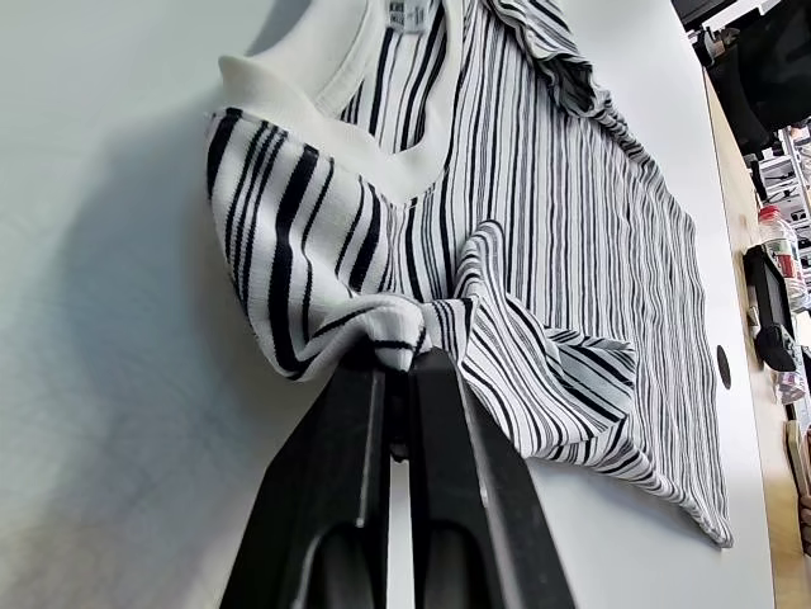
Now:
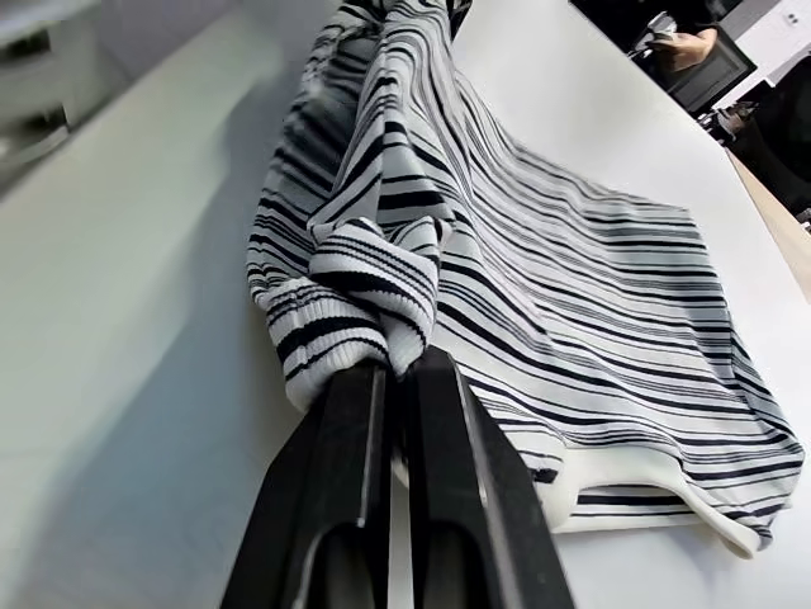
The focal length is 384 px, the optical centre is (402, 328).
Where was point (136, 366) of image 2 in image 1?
[142, 115]
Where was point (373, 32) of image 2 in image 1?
out of view
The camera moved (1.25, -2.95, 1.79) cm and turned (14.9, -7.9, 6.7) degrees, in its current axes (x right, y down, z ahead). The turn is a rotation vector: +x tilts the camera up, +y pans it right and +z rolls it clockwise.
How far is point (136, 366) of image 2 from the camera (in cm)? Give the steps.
In image 1: (142, 115)
Lens distortion: small
With the camera's turn undone = (142, 115) rotated by (-14.9, 7.9, -6.7) degrees = (217, 265)
Shift in y = 265 - 366 = -101 px
Pixels from centre = 265 - 328 = -63 px
Depth = (focal length * move down - pixels from centre * move ahead) / shift = (384 * (-2.95) - (-63) * 1.79) / (-101) = (-1132.8 - (-112.77)) / (-101) = -1020.03 / (-101) = 10.1 cm
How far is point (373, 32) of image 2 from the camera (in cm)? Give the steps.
In image 1: out of view, so can't triangulate
Depth: about 17.5 cm
